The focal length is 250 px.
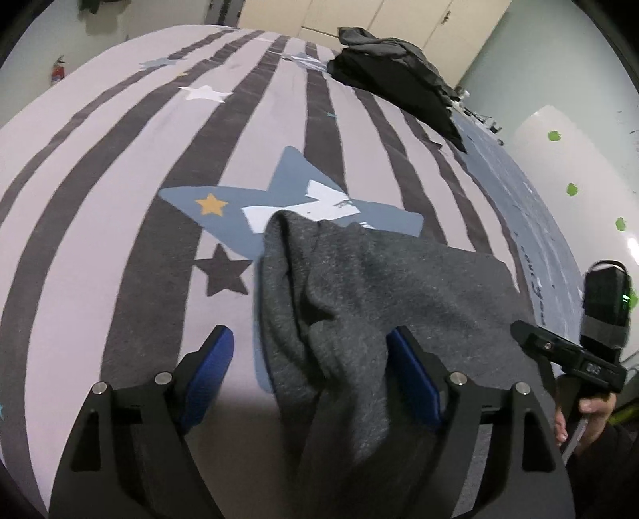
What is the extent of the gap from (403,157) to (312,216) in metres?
0.19

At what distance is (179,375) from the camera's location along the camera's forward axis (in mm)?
68

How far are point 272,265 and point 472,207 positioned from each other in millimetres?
297

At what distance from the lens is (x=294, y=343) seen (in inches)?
4.29

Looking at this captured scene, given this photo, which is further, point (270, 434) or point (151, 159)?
point (151, 159)

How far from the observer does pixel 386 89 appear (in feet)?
1.34

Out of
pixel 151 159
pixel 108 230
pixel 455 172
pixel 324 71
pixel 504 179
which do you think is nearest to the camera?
pixel 108 230

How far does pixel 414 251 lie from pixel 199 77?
1.184 feet

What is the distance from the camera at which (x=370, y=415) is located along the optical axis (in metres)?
0.08

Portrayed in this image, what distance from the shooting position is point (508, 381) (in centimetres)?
11.5

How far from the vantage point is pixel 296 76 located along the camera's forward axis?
350mm

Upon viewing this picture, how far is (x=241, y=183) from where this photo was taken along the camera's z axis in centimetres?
16.6

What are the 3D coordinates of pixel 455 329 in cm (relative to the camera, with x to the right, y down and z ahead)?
(8.8, 4.2, 13.0)

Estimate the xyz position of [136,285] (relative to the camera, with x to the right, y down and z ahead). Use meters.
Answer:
(-0.093, 0.013, 0.105)

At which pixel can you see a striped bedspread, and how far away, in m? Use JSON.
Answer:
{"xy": [120, 168], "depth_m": 0.136}

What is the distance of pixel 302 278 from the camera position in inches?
4.77

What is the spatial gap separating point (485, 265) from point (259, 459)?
220mm

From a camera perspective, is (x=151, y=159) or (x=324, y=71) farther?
(x=324, y=71)
